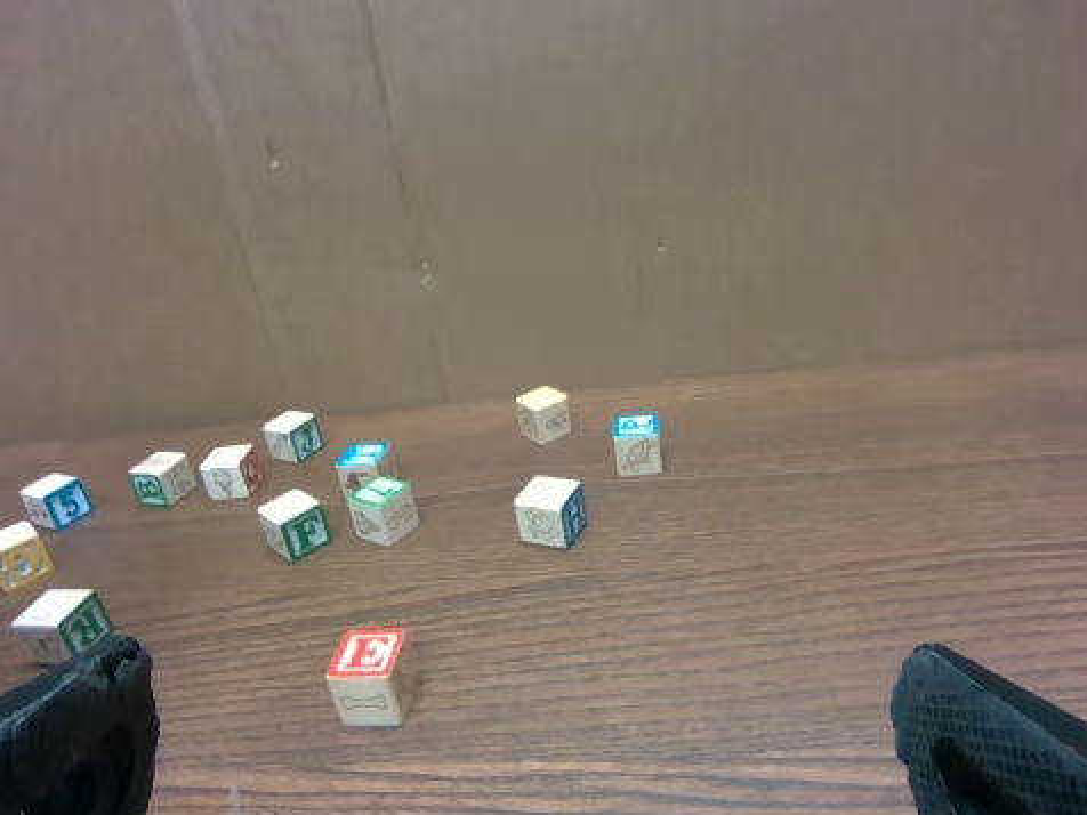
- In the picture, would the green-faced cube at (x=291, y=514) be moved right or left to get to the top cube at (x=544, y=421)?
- right
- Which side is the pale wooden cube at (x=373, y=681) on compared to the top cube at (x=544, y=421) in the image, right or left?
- left
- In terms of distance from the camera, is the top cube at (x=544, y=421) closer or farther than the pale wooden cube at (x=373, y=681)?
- farther
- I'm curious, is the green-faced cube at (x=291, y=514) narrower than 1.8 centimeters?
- no
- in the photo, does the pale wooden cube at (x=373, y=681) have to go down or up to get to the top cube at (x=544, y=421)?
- up
